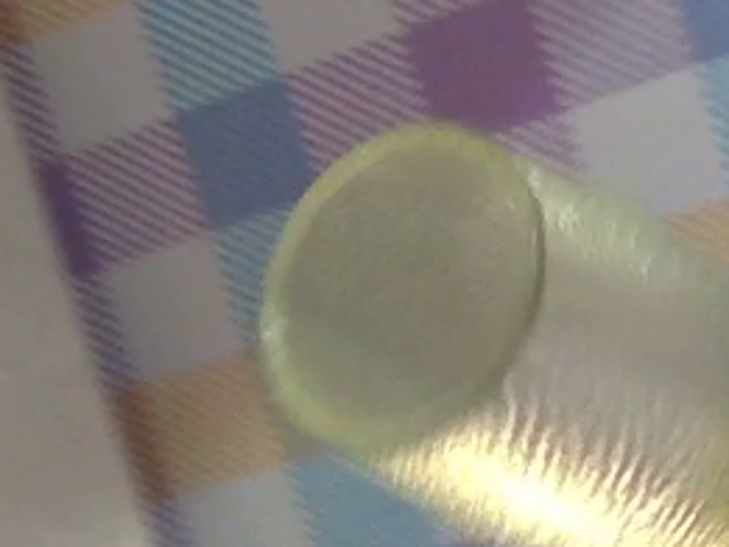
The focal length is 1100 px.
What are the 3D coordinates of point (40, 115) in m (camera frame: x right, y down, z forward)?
(-0.238, -0.116, 0.807)

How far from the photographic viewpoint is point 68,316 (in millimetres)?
707

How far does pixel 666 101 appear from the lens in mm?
719

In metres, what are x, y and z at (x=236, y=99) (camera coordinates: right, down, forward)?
(-0.091, -0.123, 0.779)

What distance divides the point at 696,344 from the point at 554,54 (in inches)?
21.45

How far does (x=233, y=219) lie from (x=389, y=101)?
13.9 centimetres

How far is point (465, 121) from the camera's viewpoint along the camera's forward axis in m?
0.748

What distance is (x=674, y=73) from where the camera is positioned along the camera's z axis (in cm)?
71.7

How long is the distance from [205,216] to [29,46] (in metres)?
0.183

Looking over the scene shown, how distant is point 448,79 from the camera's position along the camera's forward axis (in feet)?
2.455

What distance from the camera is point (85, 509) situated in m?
0.654

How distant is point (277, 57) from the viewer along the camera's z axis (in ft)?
2.527

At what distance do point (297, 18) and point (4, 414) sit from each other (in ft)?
1.111

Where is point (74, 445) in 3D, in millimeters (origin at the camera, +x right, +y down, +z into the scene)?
(-177, 105, 666)

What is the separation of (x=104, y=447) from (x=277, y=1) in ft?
1.071

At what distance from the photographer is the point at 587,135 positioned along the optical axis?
732 millimetres

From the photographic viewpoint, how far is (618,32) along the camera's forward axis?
722 millimetres
